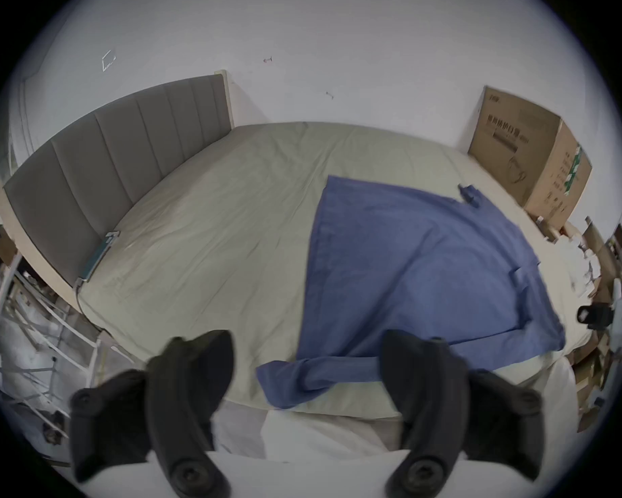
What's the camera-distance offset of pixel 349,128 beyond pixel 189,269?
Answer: 562 mm
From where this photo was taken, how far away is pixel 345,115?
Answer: 897 mm
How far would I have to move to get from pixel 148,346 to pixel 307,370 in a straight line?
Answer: 229 mm
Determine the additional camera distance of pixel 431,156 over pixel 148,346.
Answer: 480 mm
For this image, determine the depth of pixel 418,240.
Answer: 330 mm
